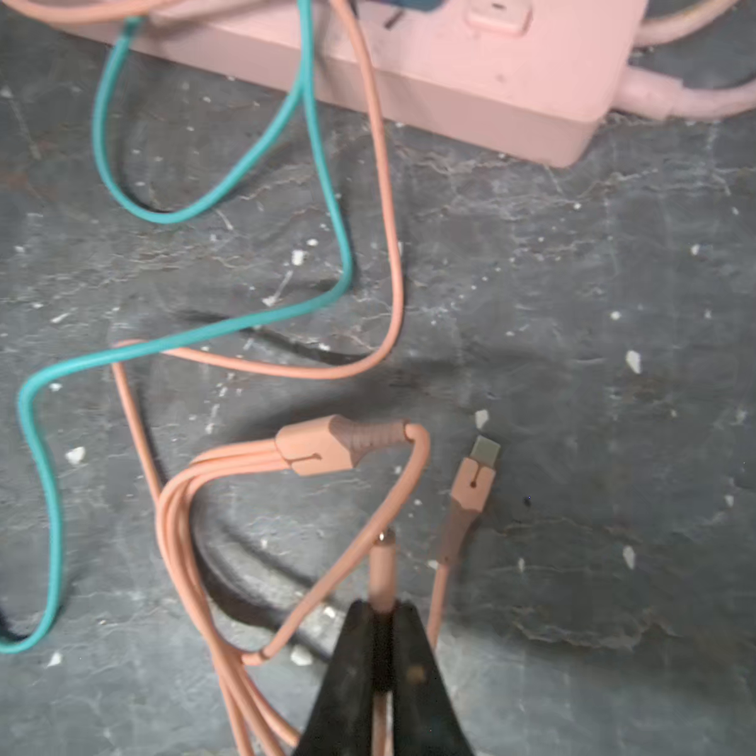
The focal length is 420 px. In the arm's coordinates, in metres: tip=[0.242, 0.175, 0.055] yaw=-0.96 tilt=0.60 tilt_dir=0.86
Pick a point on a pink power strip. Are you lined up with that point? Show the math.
Pink power strip: pixel (501, 74)
Where the gripper would land if lowered vertically: (391, 620)
Offset right in the picture ≈ 0.028 m
Offset up in the picture ≈ 0.133 m
Picture right, in the arm's axes = (cos(yaw), sin(yaw)) = (cos(-0.96), sin(-0.96)) = (0.574, -0.819)
Picture up, in the arm's axes = (-sin(yaw), cos(yaw)) = (0.819, 0.574)
Move = offset right × picture right + offset up × picture up = 0.028 × (0.574, -0.819) + 0.133 × (0.819, 0.574) = (0.125, 0.053) m
New position = tip + move = (0.242, 0.175) + (0.125, 0.053) = (0.367, 0.228) m
Length of the move = √(0.125² + 0.053²) = 0.136 m
Lined up (within 0.02 m)? 0.136 ≥ 0.02, so no
